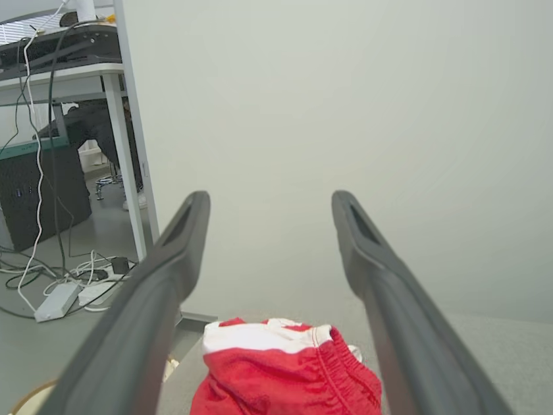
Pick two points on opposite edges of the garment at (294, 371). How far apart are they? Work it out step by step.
Real span ≈ 14.6 cm
Edges: (209, 371), (370, 371)
Span in pixels = 370 − 209 = 161 px
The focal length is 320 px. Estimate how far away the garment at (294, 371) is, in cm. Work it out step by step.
Distance = focal length × real span ÷ span in pixels = 320 × 14.6 ÷ 161 = 29.0 cm
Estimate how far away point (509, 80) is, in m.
0.555
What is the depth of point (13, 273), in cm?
139.1
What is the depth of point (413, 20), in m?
0.578
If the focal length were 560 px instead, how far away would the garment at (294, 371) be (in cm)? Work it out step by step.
Distance = focal length × real span ÷ span in pixels = 560 × 14.6 ÷ 161 = 50.8 cm
